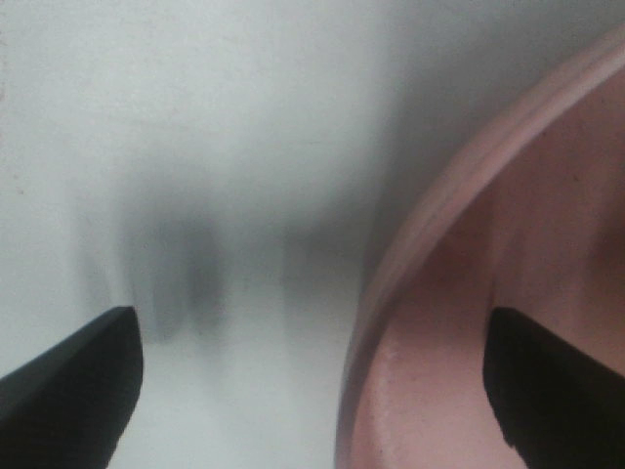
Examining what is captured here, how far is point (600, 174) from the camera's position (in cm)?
11.7

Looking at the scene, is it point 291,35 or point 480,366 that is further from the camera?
point 480,366

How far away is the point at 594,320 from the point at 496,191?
0.048 metres

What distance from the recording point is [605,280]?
0.127 m

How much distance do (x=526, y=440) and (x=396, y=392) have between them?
0.038 meters

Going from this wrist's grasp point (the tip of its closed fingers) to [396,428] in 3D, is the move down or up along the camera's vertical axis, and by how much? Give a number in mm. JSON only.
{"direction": "down", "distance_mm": 28}

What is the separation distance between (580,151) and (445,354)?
60mm

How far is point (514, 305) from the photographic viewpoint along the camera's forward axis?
127 millimetres

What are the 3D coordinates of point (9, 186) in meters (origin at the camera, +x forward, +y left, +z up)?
(0.114, 0.070, 0.007)

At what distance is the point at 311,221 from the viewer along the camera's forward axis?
12.2cm

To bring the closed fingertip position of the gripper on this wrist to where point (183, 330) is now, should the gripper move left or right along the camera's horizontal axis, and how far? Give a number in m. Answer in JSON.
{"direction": "left", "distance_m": 0.034}

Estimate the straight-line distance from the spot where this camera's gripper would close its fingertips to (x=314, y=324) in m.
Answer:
0.011

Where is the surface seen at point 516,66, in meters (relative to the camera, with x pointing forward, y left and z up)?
(0.113, -0.047, 0.034)

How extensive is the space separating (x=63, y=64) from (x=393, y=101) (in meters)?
0.073

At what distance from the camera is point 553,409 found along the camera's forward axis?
9.2 centimetres

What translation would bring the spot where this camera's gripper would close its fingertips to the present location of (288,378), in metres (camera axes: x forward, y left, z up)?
(0.015, 0.007, -0.014)

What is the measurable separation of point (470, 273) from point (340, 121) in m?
0.050

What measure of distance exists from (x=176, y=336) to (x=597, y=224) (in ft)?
0.363

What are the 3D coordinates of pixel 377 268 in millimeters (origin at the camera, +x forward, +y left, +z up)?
(128, -17, -14)

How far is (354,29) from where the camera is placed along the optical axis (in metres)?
0.108

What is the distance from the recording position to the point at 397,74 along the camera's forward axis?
112 mm

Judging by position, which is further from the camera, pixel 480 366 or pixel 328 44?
pixel 480 366

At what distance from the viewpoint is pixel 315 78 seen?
0.364 ft

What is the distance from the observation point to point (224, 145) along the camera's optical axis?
0.375ft
